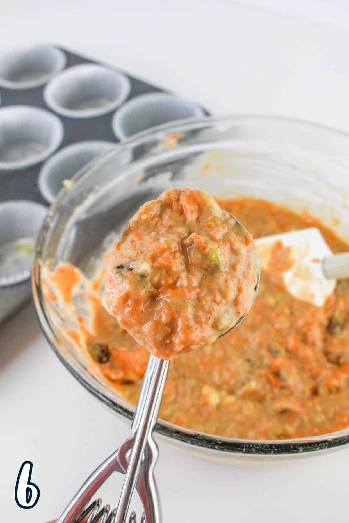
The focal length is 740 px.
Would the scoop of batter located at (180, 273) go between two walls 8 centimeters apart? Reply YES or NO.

YES

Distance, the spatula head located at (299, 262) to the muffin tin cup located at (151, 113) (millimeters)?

About 168 millimeters.

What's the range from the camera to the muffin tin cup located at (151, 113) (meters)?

That's 0.530 meters.

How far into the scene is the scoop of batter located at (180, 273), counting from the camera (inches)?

12.2 inches.

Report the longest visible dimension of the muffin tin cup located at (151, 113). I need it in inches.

It's 2.5 inches long.

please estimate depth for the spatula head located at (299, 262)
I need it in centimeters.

About 43.8 centimeters.

